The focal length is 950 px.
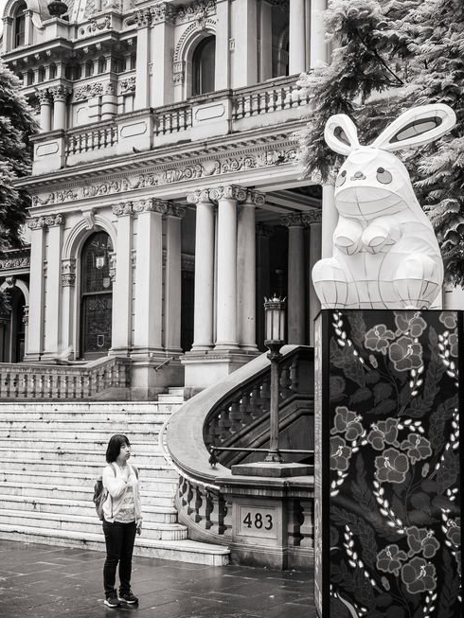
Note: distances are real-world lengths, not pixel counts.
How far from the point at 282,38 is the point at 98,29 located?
9432 millimetres

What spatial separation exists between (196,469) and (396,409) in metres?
5.78

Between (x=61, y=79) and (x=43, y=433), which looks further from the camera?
(x=61, y=79)

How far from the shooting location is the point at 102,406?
21.2 meters

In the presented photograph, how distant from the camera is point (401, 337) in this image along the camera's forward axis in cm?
835

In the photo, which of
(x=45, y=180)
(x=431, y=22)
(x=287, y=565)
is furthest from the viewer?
(x=45, y=180)

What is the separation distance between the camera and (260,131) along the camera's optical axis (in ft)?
76.7

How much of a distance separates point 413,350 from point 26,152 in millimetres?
26871

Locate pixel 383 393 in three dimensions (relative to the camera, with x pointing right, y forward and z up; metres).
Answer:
(1.33, 8.29, -0.74)

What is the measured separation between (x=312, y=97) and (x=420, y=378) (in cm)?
945

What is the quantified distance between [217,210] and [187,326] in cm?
488

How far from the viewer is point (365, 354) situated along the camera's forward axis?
835cm

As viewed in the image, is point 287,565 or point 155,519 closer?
point 287,565

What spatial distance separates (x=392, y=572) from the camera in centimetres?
807

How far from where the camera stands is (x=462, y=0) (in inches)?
533

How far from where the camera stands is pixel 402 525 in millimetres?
8137

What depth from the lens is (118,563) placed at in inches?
428

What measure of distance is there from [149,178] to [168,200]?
2.64 ft

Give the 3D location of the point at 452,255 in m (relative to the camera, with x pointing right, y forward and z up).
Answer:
(3.25, 13.93, 0.80)

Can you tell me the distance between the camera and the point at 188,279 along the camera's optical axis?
28740 mm

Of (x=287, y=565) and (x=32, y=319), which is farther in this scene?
(x=32, y=319)

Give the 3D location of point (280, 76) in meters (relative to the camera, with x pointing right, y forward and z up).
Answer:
(1.38, 26.65, 6.58)

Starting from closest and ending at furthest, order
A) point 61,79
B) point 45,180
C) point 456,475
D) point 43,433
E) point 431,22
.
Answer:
point 456,475, point 431,22, point 43,433, point 45,180, point 61,79
